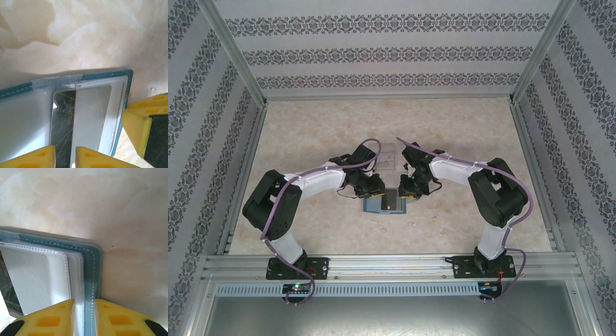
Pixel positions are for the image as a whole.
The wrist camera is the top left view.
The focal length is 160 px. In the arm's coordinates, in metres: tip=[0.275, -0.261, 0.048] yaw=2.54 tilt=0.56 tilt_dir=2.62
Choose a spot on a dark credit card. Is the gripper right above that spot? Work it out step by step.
Dark credit card: at (62, 119)
Spot straight below the gripper: (48, 133)
Offset right in the image ~ 0.011 m
Offset up in the image ~ 0.009 m
Image right, in the arm's axes = (cos(yaw), sin(yaw)) = (cos(2.54), sin(2.54)) = (-0.824, 0.566)
Image up, in the arm's axes = (-sin(yaw), cos(yaw)) = (-0.566, -0.824)
Move = offset right * image right + offset up * image up = 0.011 * (-0.824, 0.566) + 0.009 * (-0.566, -0.824) = (-0.014, -0.001) m
New position = tip + move = (0.275, -0.261) + (-0.014, -0.001) = (0.261, -0.262) m
Distance to move = sqrt((-0.014)**2 + (-0.001)**2) = 0.014 m
Lined up (within 0.02 m)? 0.014 < 0.02, so yes
